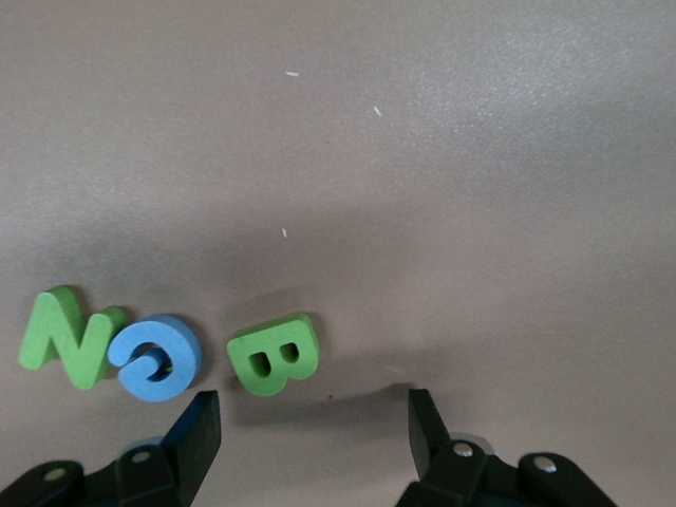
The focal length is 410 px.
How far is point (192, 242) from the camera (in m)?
0.148
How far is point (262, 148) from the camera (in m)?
0.142
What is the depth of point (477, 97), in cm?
13.7
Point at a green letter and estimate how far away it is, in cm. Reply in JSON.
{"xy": [59, 332], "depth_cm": 14.7}
